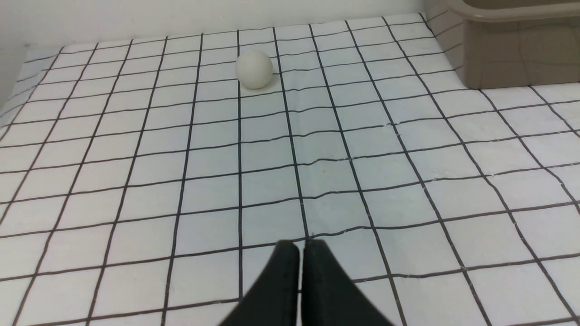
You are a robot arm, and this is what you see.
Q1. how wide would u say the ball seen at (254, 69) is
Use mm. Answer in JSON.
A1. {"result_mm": 39}

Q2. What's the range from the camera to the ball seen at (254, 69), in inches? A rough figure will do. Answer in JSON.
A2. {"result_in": 17}

